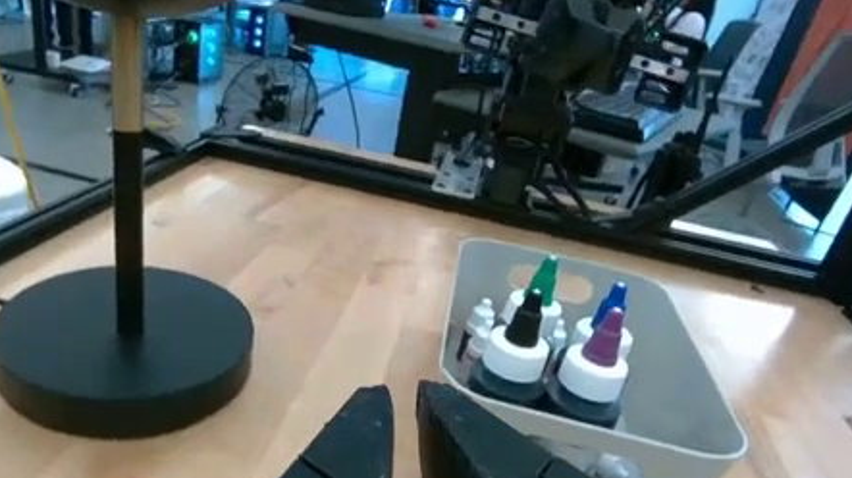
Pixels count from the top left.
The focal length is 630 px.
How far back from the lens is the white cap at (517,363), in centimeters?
The camera is 27.5 cm from the white cap at (517,363).
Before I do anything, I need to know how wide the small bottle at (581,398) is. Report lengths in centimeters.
2.7 cm wide.
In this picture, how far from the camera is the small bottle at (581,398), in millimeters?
Somewhere near 278 mm.
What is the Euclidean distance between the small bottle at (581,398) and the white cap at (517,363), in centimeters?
Around 3.4 cm.
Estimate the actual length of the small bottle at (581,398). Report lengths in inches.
I make the small bottle at (581,398) about 1.6 in.
